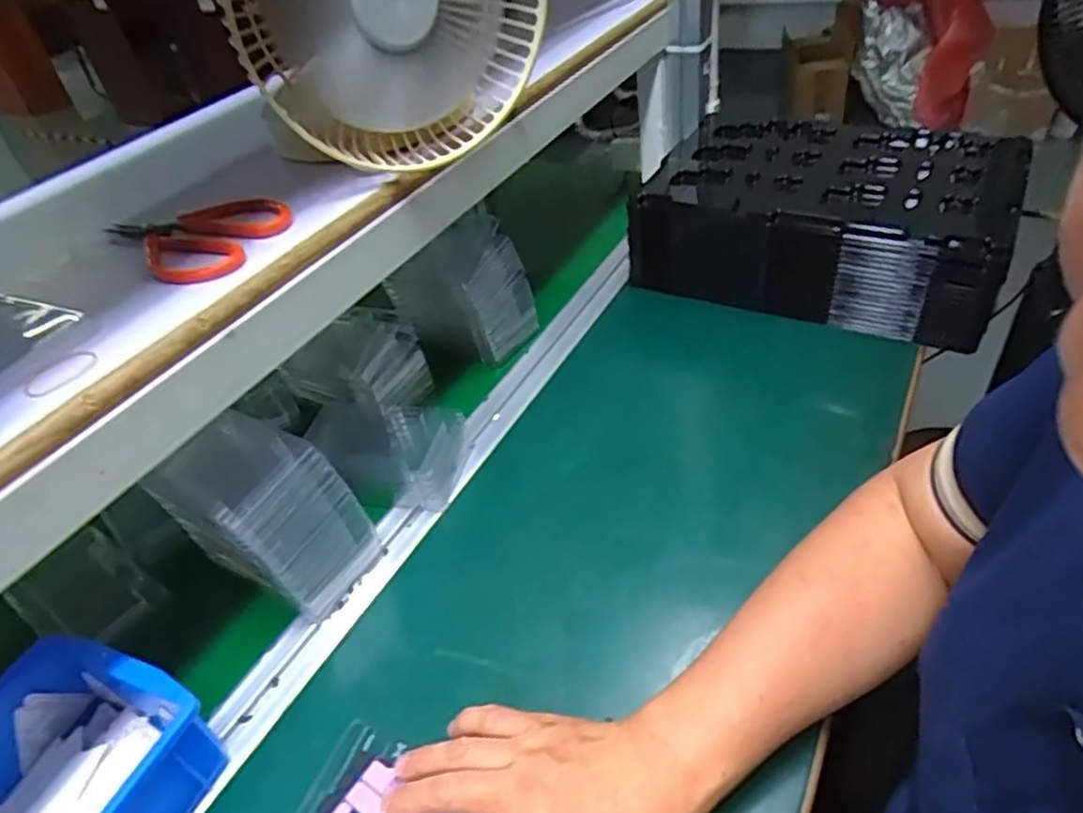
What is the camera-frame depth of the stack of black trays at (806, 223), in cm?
71.3
